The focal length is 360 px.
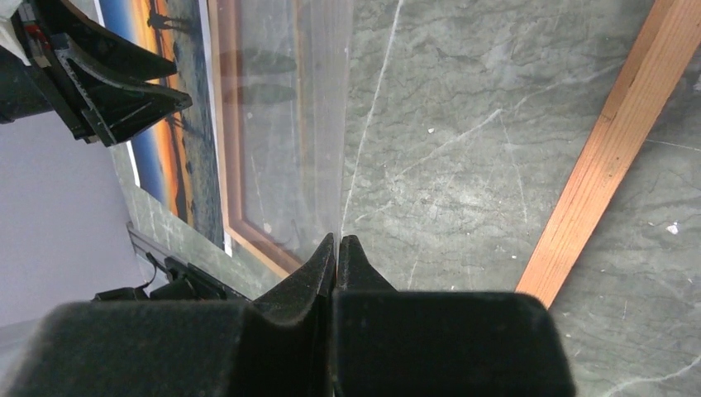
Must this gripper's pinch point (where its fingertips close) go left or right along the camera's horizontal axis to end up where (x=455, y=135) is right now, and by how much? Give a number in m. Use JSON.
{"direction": "right", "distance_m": 0.068}

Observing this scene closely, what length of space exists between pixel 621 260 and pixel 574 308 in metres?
0.042

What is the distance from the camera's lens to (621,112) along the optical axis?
152mm

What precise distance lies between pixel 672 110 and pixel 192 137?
17.85 inches

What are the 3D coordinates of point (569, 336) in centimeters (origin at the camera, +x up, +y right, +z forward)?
(-8.6, 13.1, 21.8)

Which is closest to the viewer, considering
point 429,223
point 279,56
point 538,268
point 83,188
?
point 538,268

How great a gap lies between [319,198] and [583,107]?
0.217 m

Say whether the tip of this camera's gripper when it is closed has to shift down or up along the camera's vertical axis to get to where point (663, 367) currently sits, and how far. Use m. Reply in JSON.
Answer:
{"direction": "down", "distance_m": 0.073}

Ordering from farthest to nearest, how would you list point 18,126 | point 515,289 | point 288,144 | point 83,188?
point 83,188, point 18,126, point 288,144, point 515,289

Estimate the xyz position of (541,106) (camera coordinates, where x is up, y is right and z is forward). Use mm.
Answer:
(48, 98, 189)

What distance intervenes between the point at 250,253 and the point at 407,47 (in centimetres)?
32.9

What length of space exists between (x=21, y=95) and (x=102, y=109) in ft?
0.160

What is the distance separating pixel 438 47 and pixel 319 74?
0.104 metres

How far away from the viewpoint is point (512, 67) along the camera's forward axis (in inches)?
7.54

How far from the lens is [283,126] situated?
331mm

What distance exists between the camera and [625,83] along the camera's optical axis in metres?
0.151

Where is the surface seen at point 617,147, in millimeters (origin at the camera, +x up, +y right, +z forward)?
(22, 115, 156)

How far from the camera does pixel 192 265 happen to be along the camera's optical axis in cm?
60.5

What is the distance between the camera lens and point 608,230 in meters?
0.187

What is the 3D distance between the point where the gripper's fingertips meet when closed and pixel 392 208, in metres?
0.134

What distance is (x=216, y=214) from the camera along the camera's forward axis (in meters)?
0.471

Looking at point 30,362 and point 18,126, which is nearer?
point 30,362

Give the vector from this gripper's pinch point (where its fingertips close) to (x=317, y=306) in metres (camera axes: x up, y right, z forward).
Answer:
(-0.004, -0.003, -0.075)

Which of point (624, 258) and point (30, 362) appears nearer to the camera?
point (30, 362)

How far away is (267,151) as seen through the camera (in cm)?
36.1

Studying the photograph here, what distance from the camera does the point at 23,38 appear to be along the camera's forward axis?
247mm

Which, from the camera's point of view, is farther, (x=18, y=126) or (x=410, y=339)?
(x=18, y=126)
